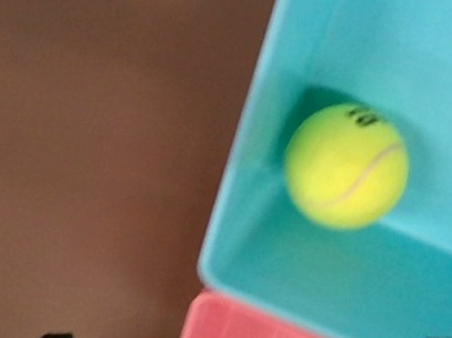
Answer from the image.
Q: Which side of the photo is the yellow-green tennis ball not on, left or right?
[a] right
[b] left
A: b
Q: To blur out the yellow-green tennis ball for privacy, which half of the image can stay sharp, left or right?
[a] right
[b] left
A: b
